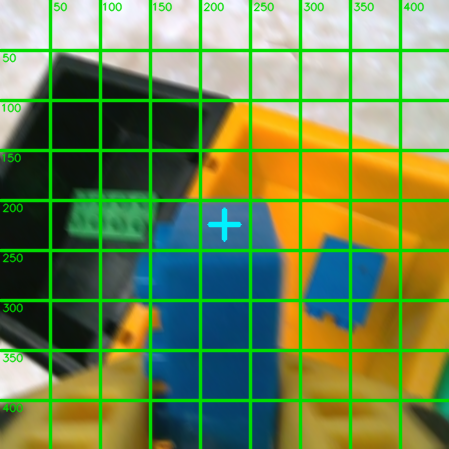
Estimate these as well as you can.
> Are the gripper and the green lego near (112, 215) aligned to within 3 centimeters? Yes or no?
No
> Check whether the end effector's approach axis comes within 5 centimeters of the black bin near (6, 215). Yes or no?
No
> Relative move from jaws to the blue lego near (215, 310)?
0.0 centimeters right, then 3.3 centimeters up, then 1.9 centimeters back
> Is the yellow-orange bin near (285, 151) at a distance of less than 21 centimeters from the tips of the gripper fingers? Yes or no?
Yes
